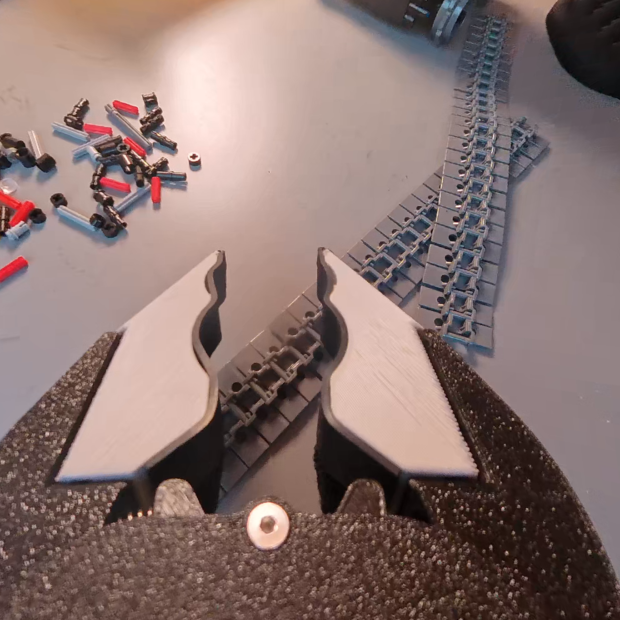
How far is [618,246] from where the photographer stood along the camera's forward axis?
23.0 centimetres

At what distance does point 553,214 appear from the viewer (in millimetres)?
233

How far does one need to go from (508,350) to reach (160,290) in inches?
6.89

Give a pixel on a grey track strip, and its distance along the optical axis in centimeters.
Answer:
(270,372), 16.4 centimeters

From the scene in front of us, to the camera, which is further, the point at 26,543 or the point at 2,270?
the point at 2,270

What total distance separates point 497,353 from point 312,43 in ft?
0.829

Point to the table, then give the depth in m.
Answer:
[267, 122], 0.230 m

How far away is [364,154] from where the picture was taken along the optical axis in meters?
0.231

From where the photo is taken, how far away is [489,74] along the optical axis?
0.275m

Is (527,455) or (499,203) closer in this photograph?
(527,455)

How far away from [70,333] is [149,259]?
0.165 ft

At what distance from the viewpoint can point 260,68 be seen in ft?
0.819

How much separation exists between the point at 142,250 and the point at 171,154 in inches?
2.67

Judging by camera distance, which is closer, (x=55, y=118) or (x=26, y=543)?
(x=26, y=543)

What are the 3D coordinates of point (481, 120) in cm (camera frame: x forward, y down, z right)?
(24.6, -12.6, 11.1)

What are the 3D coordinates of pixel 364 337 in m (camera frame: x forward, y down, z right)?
(0.094, 0.006, 0.013)

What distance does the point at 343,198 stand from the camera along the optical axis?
0.215 metres

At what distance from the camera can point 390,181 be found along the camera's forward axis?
22.6cm

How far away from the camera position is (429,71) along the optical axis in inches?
10.76
